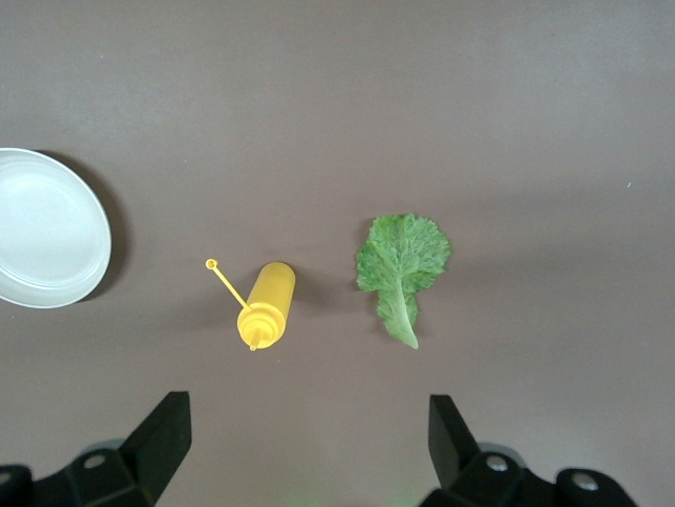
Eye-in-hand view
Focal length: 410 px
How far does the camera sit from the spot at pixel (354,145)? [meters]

0.49 meters

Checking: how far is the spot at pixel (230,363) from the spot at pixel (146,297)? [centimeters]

15 centimeters

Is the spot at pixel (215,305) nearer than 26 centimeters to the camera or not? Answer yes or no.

No

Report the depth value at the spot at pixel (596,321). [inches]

22 inches

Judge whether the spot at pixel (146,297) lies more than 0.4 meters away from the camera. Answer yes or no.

Yes

